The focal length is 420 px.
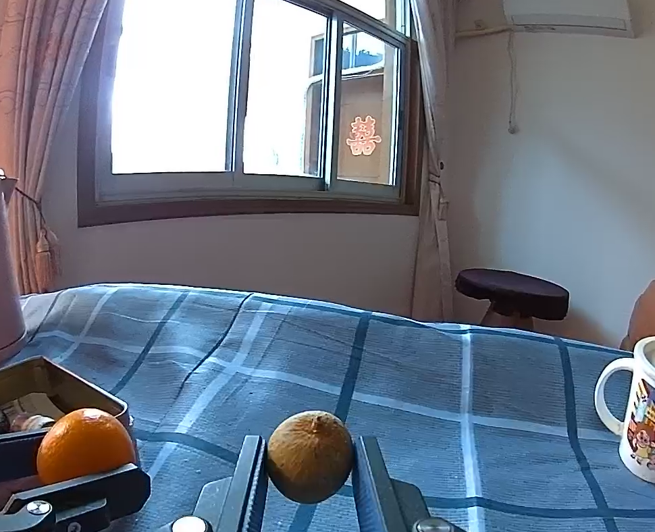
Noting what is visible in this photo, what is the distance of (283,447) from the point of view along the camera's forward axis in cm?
10.1

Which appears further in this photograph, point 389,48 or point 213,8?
point 389,48

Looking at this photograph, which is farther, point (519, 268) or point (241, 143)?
point (519, 268)

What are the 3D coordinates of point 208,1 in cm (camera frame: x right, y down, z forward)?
(-42.8, -105.1, 132.7)

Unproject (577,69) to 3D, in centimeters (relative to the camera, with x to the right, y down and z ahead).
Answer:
(142.1, -120.0, 187.8)

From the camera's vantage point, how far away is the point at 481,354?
0.359 metres

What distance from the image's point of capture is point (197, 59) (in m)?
1.354

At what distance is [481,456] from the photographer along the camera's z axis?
267mm

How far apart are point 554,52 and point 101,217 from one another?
244.6 centimetres

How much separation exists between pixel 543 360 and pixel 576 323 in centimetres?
209.6

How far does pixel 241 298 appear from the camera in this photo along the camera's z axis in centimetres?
44.2

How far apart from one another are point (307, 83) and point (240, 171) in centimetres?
59.0

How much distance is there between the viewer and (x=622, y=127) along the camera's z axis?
175.7cm

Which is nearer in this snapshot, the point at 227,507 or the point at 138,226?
the point at 227,507

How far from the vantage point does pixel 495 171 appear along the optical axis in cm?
232.1

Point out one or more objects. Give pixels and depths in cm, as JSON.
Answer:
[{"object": "brown fruit", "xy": [308, 466], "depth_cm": 9.7}]

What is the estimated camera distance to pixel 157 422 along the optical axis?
285 mm

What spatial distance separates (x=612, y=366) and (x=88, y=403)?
0.421m
